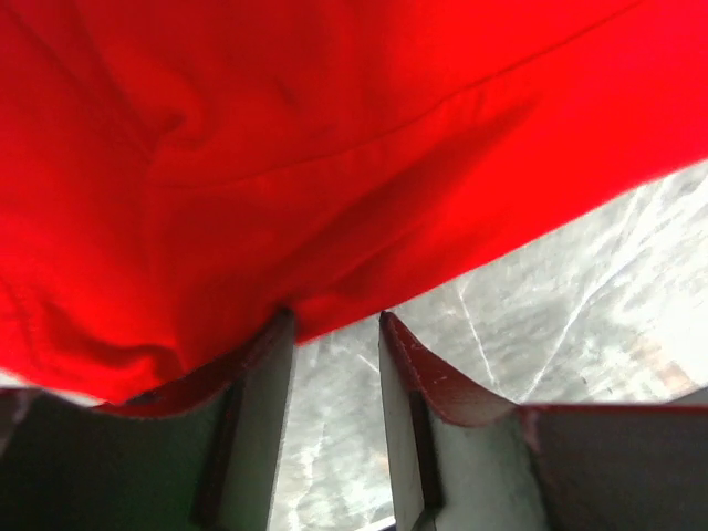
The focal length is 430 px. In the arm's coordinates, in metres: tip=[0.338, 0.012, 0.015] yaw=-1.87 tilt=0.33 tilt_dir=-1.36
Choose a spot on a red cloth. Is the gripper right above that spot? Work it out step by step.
Red cloth: pixel (217, 163)
Going straight down, the gripper lands at: (334, 316)
Offset right in the image ≈ -0.027 m
Offset up in the image ≈ 0.060 m
Image right, in the arm's axes = (cos(yaw), sin(yaw)) = (cos(-1.87), sin(-1.87)) = (-0.295, -0.956)
Image up, in the arm's axes = (-sin(yaw), cos(yaw)) = (0.956, -0.295)
Move = offset right × image right + offset up × image up = -0.027 × (-0.295, -0.956) + 0.060 × (0.956, -0.295) = (0.065, 0.008) m
Goal = tip + move = (0.338, 0.012) + (0.065, 0.008) = (0.403, 0.020) m
Length of the move = √(0.065² + 0.008²) = 0.065 m
Lined up (within 0.02 m)? 0.065 ≥ 0.02, so no
